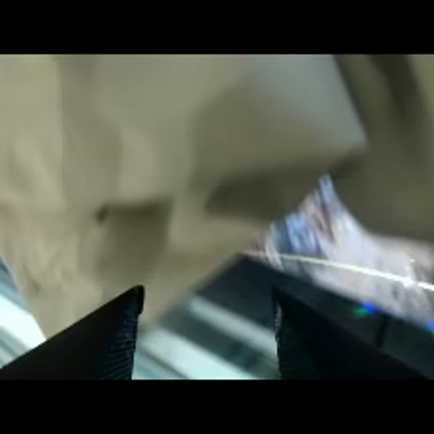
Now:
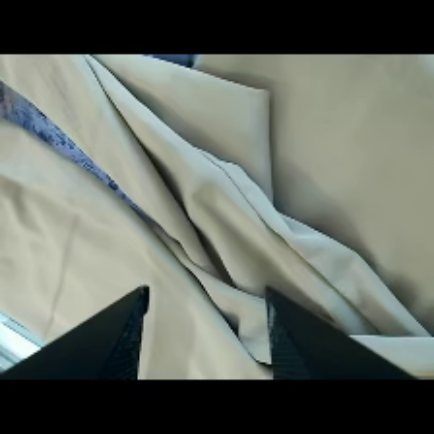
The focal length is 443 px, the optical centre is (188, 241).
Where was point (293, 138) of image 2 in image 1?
out of view
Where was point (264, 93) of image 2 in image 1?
out of view
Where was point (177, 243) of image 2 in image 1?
out of view
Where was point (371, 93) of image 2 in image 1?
out of view
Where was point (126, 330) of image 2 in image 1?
on the gripper
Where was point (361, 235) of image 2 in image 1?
out of view
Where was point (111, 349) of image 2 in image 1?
on the gripper
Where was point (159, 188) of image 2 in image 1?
out of view
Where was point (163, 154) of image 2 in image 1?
out of view
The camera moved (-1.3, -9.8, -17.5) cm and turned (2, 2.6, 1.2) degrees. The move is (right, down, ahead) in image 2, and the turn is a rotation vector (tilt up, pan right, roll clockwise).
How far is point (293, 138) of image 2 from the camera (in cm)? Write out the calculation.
In image 1: out of view, so can't triangulate
Estimated depth ~ 25.7 cm
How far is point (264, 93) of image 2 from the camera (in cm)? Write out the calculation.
In image 1: out of view, so can't triangulate
Estimated depth ~ 25.6 cm
